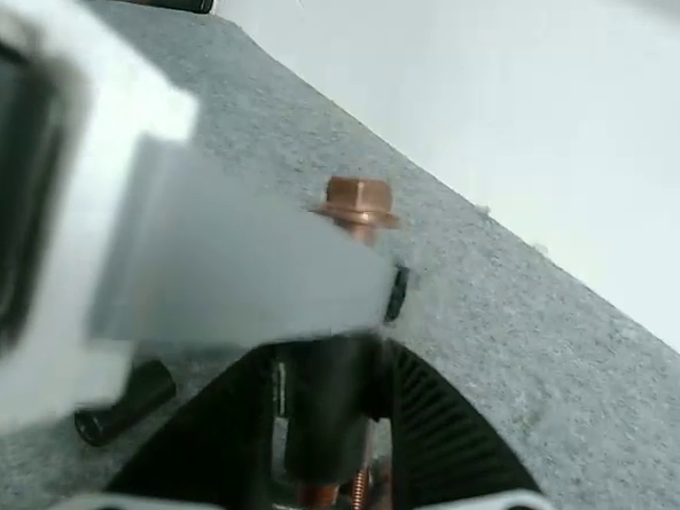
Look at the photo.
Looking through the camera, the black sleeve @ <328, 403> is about 4.6 in away.
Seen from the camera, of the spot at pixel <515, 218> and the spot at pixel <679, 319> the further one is the spot at pixel <515, 218>.
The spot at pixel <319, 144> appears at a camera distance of 18.7 in.
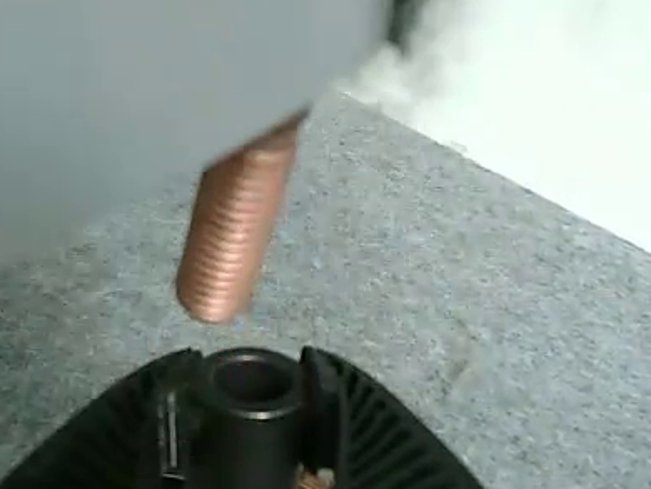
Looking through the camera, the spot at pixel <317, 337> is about 12.3 in away.
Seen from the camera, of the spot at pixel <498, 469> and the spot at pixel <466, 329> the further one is the spot at pixel <466, 329>.
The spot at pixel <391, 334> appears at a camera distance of 12.9 in.
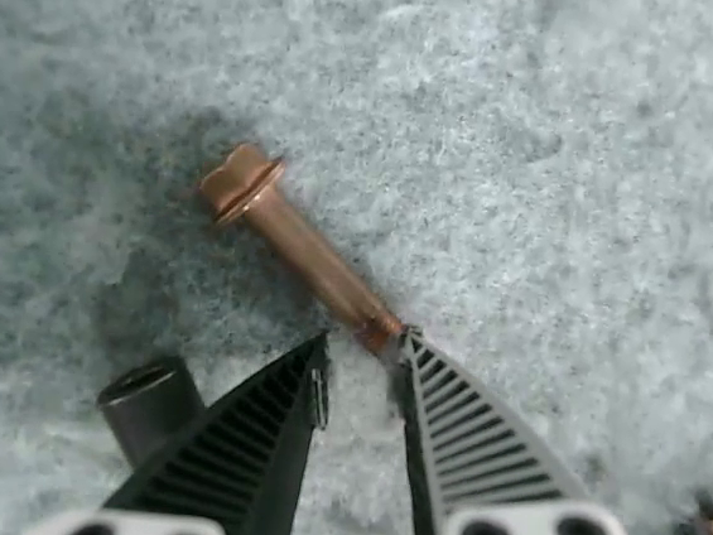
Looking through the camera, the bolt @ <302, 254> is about 5.1 in away.
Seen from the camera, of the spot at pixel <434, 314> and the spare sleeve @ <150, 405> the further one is the spot at pixel <434, 314>.
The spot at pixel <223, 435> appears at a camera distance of 4.0 in.
